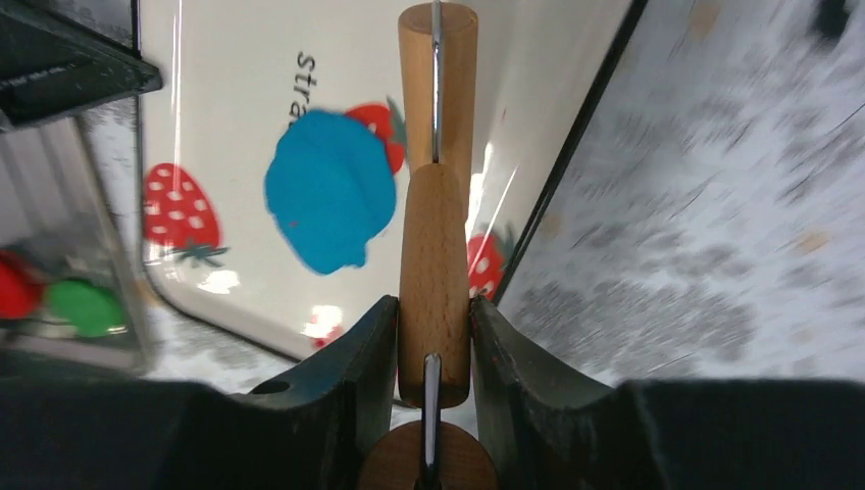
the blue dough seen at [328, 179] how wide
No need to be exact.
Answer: Roughly 9 centimeters.
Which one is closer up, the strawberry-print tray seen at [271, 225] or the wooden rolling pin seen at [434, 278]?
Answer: The wooden rolling pin.
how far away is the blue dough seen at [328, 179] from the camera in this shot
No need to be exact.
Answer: Roughly 29 centimeters.
